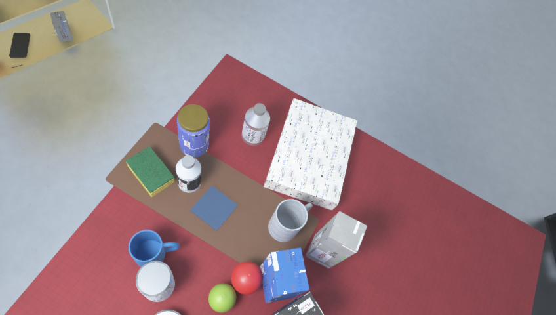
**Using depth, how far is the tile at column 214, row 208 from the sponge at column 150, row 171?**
It comes to 0.187 metres.

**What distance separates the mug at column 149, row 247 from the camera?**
Depth: 0.938 metres.

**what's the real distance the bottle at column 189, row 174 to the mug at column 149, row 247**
I'd say 0.205 metres.

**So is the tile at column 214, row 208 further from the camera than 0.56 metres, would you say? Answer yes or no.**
yes

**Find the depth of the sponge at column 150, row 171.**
I'd say 0.986 metres.

